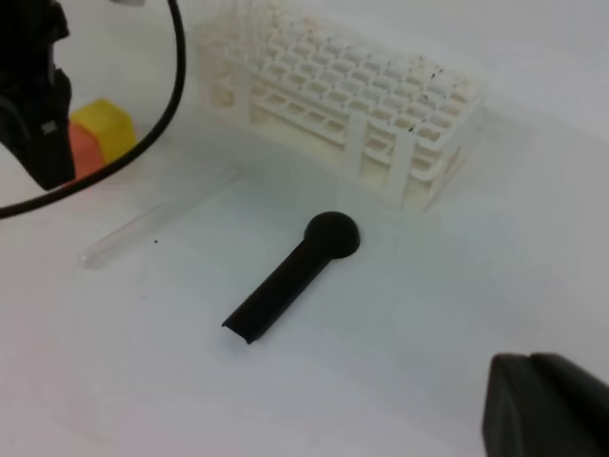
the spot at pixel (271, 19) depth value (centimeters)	51.1
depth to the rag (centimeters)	Rag not visible.
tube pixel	(157, 222)
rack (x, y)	(343, 95)
